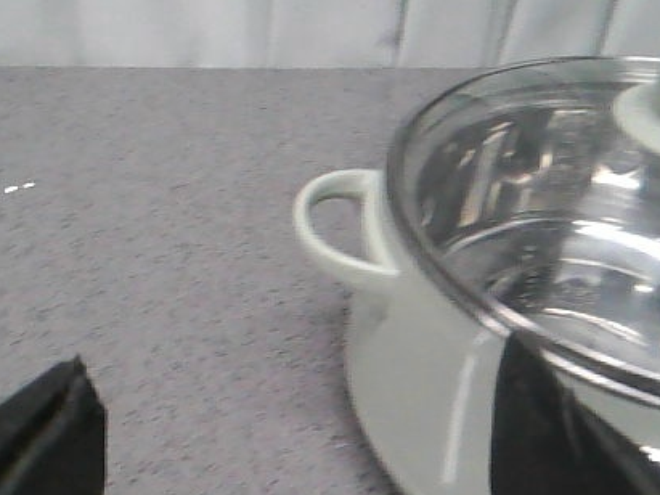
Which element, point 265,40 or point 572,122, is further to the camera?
point 265,40

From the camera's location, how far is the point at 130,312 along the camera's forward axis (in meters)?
0.446

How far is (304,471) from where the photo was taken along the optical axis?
14.59 inches

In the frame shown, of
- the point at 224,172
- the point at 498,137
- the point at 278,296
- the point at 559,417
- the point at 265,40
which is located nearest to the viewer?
the point at 559,417

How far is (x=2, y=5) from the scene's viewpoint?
63.2 cm

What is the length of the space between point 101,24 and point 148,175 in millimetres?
180

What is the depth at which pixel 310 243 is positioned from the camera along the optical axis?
30.9 cm

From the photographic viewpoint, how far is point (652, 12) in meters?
0.711

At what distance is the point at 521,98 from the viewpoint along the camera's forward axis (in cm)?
40.0

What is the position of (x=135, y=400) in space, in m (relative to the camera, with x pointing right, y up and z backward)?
(-0.098, -0.077, -0.397)

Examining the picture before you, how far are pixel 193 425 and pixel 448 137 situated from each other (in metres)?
0.186

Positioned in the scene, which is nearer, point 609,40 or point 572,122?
point 572,122

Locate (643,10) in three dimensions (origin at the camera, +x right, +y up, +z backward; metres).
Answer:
(0.278, 0.210, -0.708)

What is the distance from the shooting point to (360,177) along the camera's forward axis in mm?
351

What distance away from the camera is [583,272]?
426 mm

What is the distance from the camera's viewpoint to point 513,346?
0.388 feet

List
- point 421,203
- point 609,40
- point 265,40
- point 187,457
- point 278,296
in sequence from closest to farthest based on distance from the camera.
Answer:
point 421,203, point 187,457, point 278,296, point 265,40, point 609,40

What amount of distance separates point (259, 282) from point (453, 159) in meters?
0.156

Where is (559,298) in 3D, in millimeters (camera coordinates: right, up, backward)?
(123, -27, -426)

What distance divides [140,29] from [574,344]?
1.709 ft

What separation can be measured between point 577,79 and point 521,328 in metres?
0.199

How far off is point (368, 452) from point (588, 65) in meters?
0.225

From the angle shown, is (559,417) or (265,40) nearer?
(559,417)
